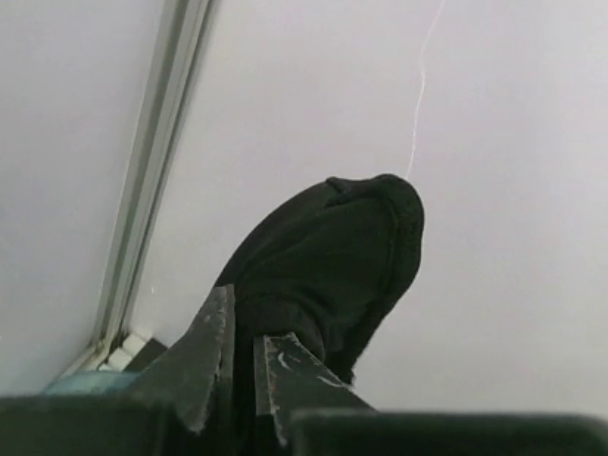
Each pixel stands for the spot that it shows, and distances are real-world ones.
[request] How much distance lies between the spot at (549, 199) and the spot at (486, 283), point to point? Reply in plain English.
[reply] In the real scene, the spot at (549, 199) and the spot at (486, 283) are separated by 9.3 centimeters, point to point.
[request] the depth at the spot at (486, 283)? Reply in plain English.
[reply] The spot at (486, 283) is at a depth of 48.9 centimeters.
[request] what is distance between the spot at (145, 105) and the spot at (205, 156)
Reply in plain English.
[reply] Going straight from the spot at (145, 105) to the spot at (205, 156) covers 8.0 centimeters.
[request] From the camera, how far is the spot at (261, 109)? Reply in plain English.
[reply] The camera sees the spot at (261, 109) at a depth of 48.7 centimeters.
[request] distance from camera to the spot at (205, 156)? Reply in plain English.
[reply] The spot at (205, 156) has a depth from the camera of 53.9 centimeters.
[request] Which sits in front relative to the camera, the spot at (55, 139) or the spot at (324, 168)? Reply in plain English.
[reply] In the comparison between the spot at (55, 139) and the spot at (324, 168), the closer to the camera is the spot at (55, 139).
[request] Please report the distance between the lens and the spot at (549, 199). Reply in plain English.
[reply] The estimated depth of the spot at (549, 199) from the camera is 43.0 centimeters.
